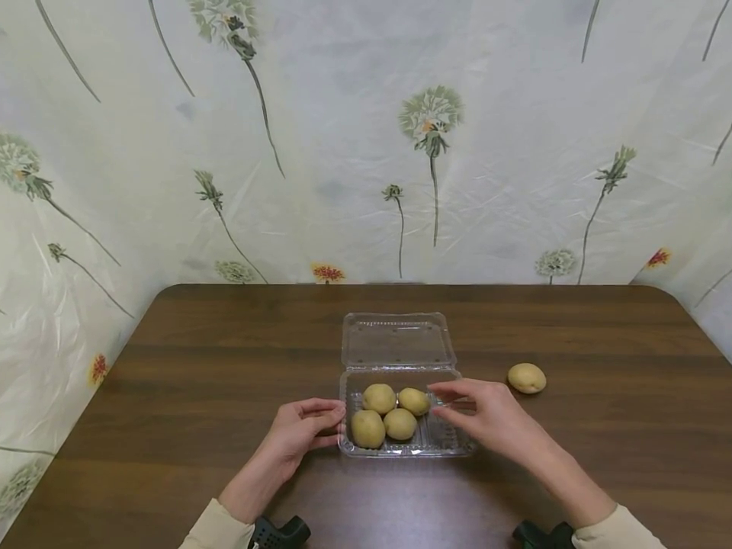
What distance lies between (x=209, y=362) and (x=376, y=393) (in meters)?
0.29

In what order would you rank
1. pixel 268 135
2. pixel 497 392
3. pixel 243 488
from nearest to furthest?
pixel 243 488
pixel 497 392
pixel 268 135

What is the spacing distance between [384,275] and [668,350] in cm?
47.8

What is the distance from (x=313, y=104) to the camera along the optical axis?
50.7 cm

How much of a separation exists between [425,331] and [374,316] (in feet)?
0.30

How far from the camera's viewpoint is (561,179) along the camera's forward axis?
59.0 centimetres

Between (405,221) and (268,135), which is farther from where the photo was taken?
(405,221)

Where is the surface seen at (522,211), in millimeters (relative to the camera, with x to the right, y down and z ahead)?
(251, -113, 631)

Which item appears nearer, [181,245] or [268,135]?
[268,135]

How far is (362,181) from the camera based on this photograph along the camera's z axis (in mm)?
601

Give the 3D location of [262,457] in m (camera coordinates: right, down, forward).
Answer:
(-0.117, 0.227, 0.416)

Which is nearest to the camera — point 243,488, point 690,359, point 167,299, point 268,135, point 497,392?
point 243,488

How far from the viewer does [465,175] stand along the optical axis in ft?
1.88

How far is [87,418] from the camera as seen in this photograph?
542 millimetres

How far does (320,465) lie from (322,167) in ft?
1.55

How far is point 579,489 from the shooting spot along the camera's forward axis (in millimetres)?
371

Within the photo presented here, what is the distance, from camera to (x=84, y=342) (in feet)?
1.79

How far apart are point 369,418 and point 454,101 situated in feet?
1.55

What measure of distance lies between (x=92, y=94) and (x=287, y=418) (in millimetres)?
528

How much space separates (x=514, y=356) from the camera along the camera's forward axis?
64.1cm

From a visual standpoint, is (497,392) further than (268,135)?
No

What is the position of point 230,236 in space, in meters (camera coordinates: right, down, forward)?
(-0.243, -0.075, 0.660)

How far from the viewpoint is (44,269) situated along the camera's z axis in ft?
1.63
